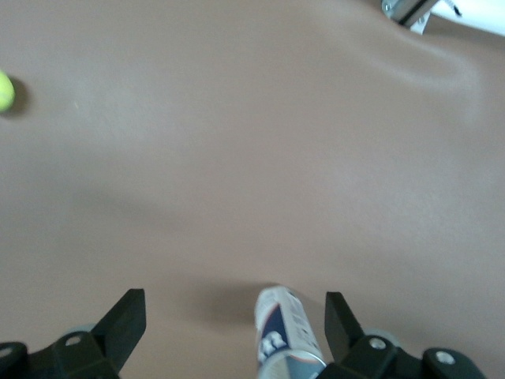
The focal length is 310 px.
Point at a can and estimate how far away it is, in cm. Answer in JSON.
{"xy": [289, 354], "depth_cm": 33.4}
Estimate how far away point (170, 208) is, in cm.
50.5
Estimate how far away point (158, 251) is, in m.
0.508
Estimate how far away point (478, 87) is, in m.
0.502
